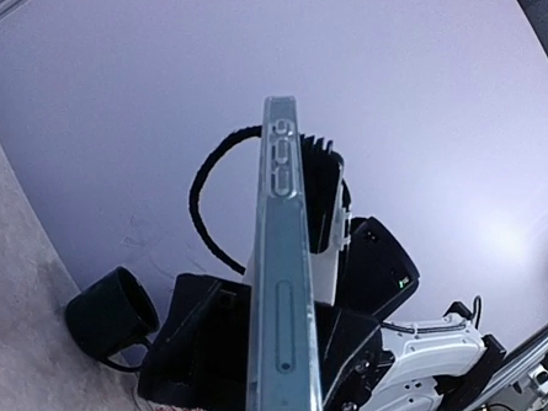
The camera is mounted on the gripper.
which one is more distant the point at <124, 324> or the point at <230, 407>
Use a full sentence. Comparing the point at <230, 407> and the point at <124, 324>, the more distant object is the point at <124, 324>.
which one is more distant the point at <216, 214> or the point at <53, 273>
Use a full sentence. Comparing the point at <53, 273> and the point at <216, 214>, the more distant object is the point at <216, 214>.
which one is more distant the point at <22, 170> or the point at <217, 300>
Use a full sentence. Comparing the point at <217, 300> and the point at <22, 170>, the more distant object is the point at <22, 170>.
How far back from the lens is the point at <4, 123> in millimetres? A rough figure will do. Use a full sentence. The estimated depth of the point at <4, 123> from the camera is 605 millimetres.
